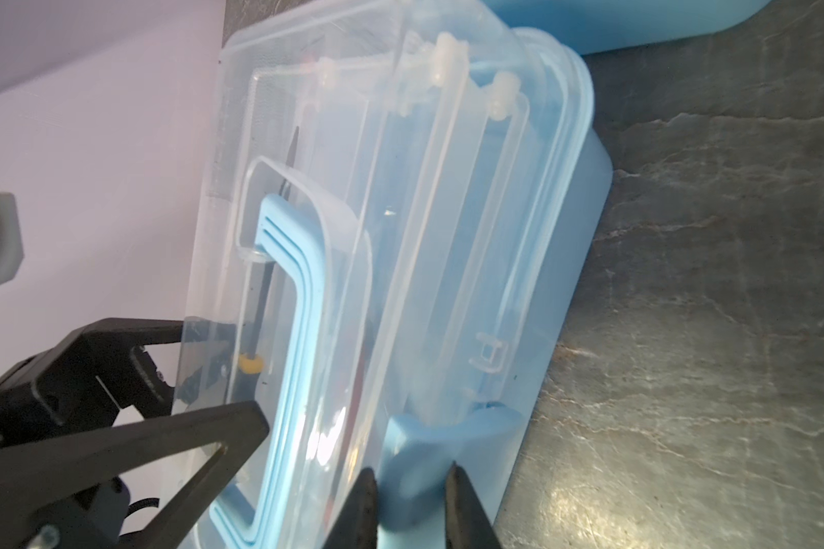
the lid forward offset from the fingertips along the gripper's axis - 0.040 m
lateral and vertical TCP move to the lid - 0.002 m to the left / 0.086 m up
